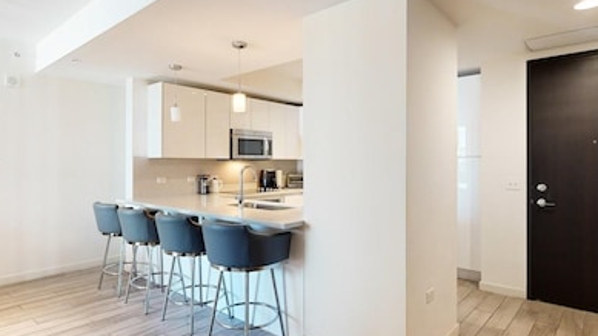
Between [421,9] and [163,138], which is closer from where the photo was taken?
[421,9]

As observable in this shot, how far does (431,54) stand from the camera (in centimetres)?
251

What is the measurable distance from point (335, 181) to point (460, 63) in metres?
2.37

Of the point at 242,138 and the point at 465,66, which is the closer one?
the point at 465,66

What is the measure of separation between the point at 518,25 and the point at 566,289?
242cm

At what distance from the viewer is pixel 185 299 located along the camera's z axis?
3723mm

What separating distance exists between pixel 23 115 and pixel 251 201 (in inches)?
113

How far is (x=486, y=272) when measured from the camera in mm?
3991

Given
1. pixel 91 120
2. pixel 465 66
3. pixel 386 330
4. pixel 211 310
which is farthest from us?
pixel 91 120

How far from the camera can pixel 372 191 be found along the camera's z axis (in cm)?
236

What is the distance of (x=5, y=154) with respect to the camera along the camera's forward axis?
417 cm

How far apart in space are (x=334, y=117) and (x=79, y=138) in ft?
12.5

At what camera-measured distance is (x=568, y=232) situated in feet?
11.6

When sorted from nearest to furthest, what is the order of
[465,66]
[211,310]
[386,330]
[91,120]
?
[386,330], [211,310], [465,66], [91,120]

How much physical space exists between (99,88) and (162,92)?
125 cm

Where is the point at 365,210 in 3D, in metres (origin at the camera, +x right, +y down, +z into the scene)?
(0.41, 0.27, 2.39)

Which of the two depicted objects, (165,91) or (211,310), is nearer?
(211,310)

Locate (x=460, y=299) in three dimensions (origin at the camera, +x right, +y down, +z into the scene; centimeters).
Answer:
(157, 129, 375)

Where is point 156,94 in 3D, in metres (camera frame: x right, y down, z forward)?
(-1.69, -0.87, 4.42)

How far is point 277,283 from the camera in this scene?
295 centimetres

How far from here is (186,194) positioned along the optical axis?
5026mm

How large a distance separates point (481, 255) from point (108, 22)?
4107mm

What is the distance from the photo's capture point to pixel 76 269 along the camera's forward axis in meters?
4.75
